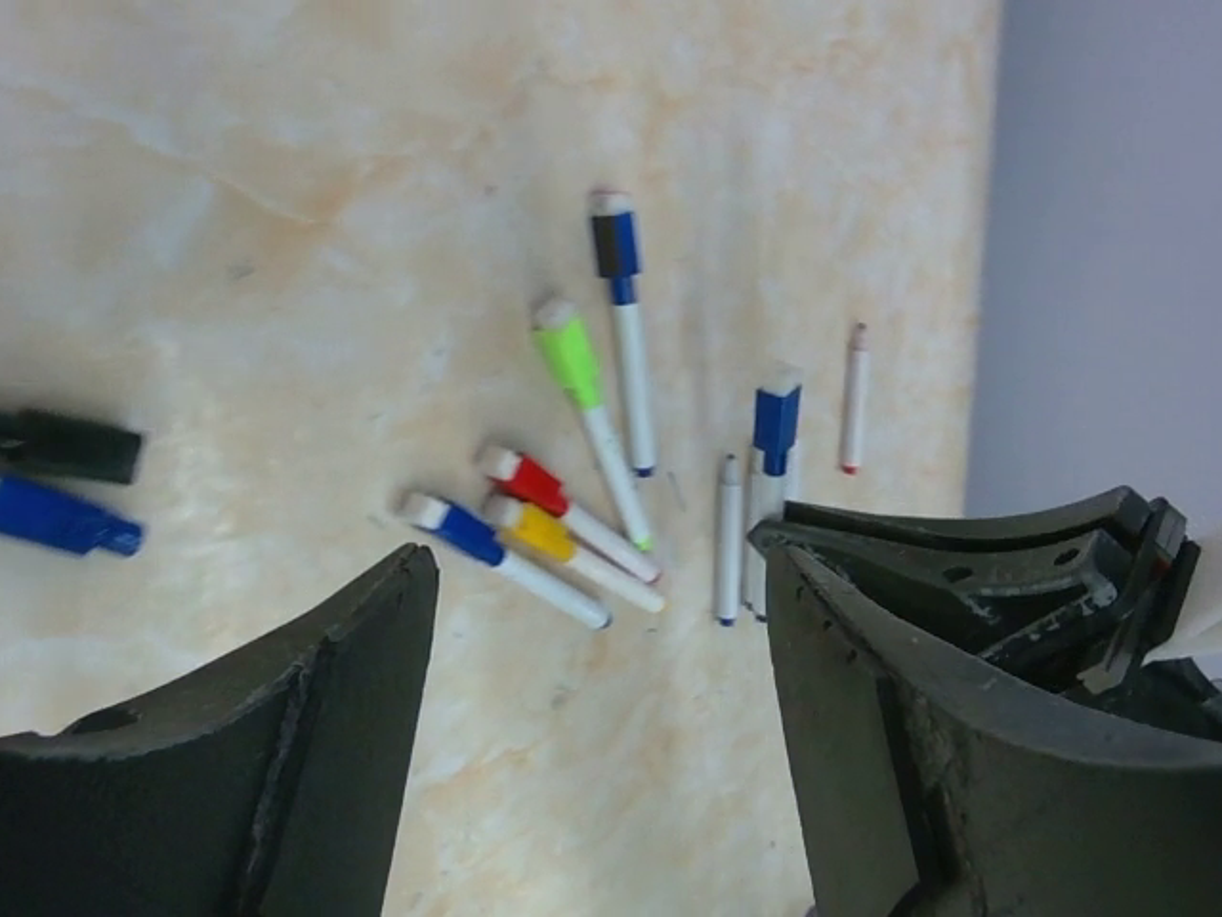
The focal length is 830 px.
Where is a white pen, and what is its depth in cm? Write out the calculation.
Position in the image: (728, 539)
Opposite edges: (726, 625), (733, 455)
Apparent span = sqrt((733 - 726)^2 + (625 - 455)^2) = 170 px
True span ≈ 8.5 cm
Distance = focal length * true span / apparent span = 830 * 8.5 / 170 = 41.5 cm
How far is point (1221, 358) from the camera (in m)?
0.57
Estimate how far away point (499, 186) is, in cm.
26.5
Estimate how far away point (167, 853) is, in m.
0.06
